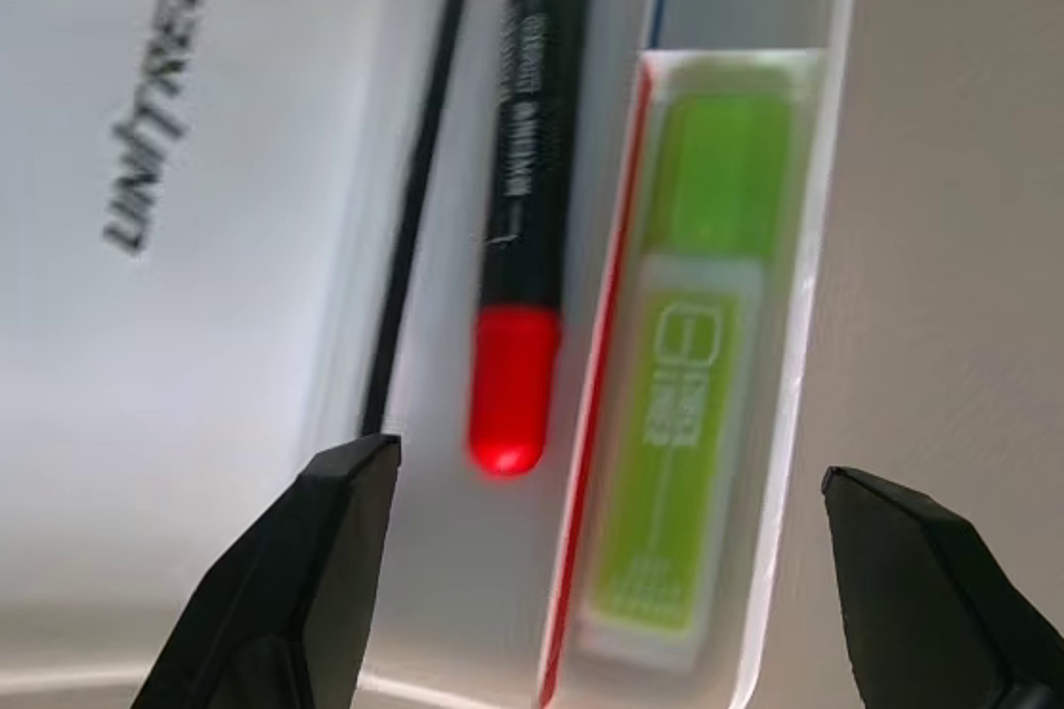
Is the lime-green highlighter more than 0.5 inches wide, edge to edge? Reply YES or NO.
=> YES
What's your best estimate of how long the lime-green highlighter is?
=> 4.5 inches
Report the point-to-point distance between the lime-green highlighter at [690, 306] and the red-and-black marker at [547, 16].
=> 3.0 inches
